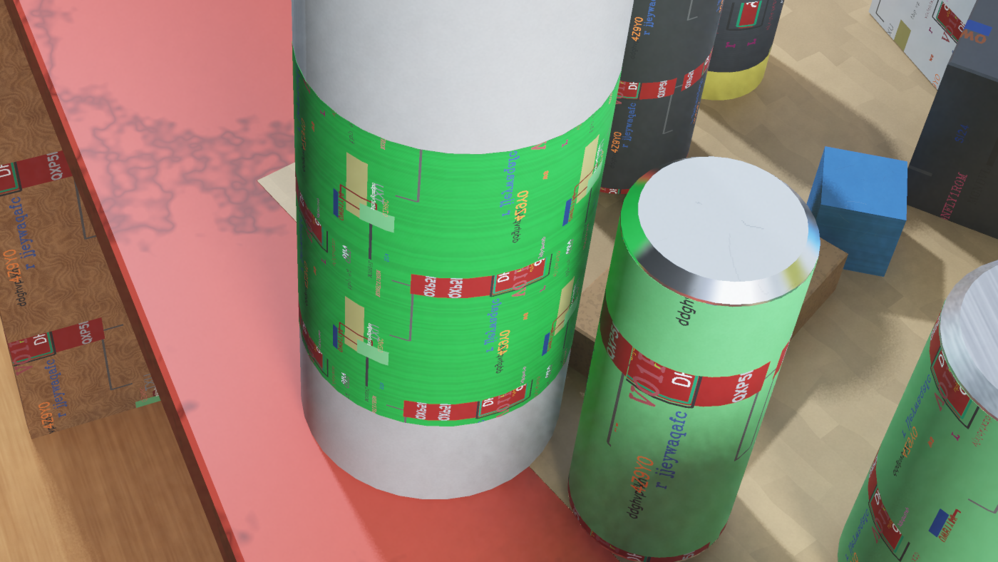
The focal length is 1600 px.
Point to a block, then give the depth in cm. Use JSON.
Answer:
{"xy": [860, 206], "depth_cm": 57.2}

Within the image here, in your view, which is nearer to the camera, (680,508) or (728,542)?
(680,508)

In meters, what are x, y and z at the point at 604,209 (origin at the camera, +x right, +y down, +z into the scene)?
(0.040, -0.027, 0.604)

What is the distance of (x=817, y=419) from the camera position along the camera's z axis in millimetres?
546

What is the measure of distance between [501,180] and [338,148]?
43 mm

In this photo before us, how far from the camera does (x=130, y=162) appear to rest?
1.971 ft

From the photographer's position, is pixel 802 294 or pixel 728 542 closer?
pixel 802 294

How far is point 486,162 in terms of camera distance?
0.399 m

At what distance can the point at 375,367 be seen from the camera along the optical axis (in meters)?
0.467

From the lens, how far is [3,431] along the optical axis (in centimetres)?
153.7

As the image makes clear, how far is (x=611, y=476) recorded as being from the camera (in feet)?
1.556

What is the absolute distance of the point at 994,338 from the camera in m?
0.414

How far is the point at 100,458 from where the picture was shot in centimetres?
152.5

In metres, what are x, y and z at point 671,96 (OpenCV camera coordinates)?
(0.061, -0.066, 0.568)

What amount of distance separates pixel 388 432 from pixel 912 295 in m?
0.214

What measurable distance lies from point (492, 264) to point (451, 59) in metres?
0.074

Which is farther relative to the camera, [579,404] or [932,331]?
[579,404]

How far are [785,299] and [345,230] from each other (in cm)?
11.9
